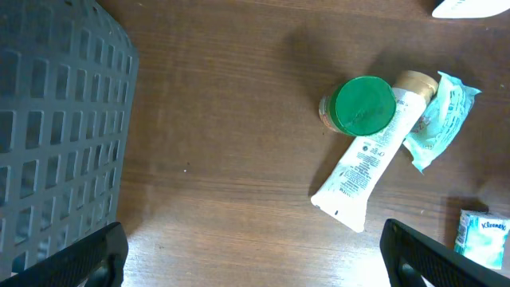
Query: my fingertips and the green packet at x=484, y=226, less than 60 cm apart?
Result: yes
Query: Before approaching the grey basket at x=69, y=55, how far must I move horizontally and vertically to be lined up? Give it in cm. Reply in plain English.
Result: Adjust 14.7 cm to the left and 4.6 cm up.
Query: From the camera, how far is the green-lidded jar? Give it in cm. Reply in plain English.
Result: 27.8 cm.
Query: Give the lateral move that would center the gripper on the green-lidded jar. Give it in cm. Reply in plain English.
Result: 10.8 cm to the right to line up with the green-lidded jar.
Query: If the end effector travels 30 cm straight along where it's pointed, does it stop short of the grey basket?
Result: no
